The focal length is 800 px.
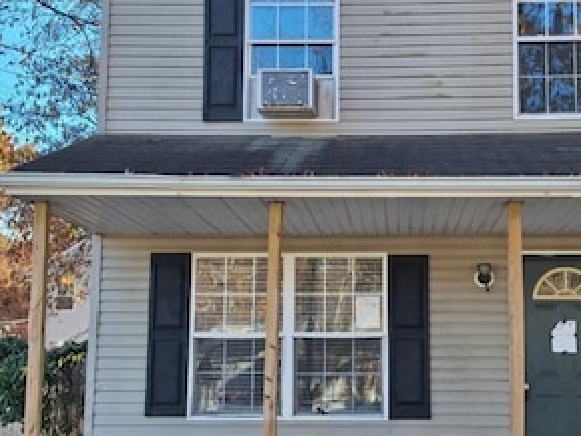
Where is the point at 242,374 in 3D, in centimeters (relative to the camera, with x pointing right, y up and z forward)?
(-42, -141, 720)

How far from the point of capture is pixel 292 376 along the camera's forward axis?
7112 millimetres

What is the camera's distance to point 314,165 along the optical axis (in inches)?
237

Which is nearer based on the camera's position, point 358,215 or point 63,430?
point 358,215

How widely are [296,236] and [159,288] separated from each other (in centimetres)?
131

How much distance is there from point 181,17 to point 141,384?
337 cm

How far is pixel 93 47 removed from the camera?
607 inches

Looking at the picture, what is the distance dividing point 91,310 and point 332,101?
289cm

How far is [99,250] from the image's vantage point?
294 inches

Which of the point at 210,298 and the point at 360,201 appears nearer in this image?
the point at 360,201

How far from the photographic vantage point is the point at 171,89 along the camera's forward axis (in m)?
7.50

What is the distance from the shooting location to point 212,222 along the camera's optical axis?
6.81m

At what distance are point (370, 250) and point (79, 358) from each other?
3372 millimetres

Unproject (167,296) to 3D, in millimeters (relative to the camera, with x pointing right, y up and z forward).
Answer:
(-1087, -706, 7281)

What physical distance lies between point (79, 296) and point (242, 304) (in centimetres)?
1956

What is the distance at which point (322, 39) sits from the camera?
7403mm

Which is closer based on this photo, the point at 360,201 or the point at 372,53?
the point at 360,201

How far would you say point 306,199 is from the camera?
5927 mm

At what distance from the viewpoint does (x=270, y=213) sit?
5.99 m

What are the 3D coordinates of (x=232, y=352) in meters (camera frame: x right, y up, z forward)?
(-0.51, -1.21, 7.24)

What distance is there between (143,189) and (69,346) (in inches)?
132
